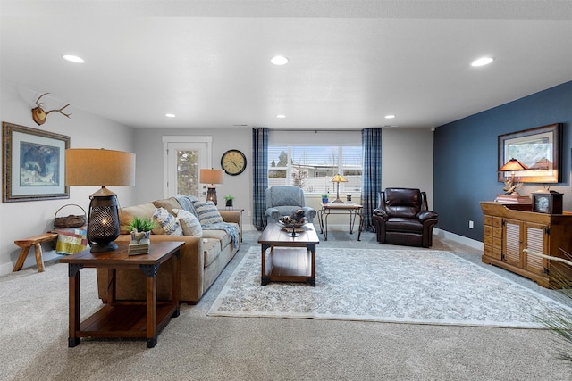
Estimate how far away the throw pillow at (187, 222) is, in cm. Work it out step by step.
Endpoints: (172, 209), (202, 236)
True span ≈ 41.4 cm
Span in the image = √((202 - 172)² + (236 - 209)²) = 40 px
Focal length ≈ 290 px
Depth = focal length · true span / span in the image = 290 · 41.4 / 40 = 300.1 cm
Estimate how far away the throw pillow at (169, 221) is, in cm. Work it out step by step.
Endpoints: (152, 229), (182, 229)
True span ≈ 29.0 cm
Span in the image = 182 - 152 = 30 px
Depth = focal length · true span / span in the image = 290 · 29.0 / 30 = 280.3 cm
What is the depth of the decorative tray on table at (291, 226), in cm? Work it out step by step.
Endpoints: (278, 222), (305, 222)
True span ≈ 33.7 cm
Span in the image = 305 - 278 = 27 px
Depth = focal length · true span / span in the image = 290 · 33.7 / 27 = 362.0 cm
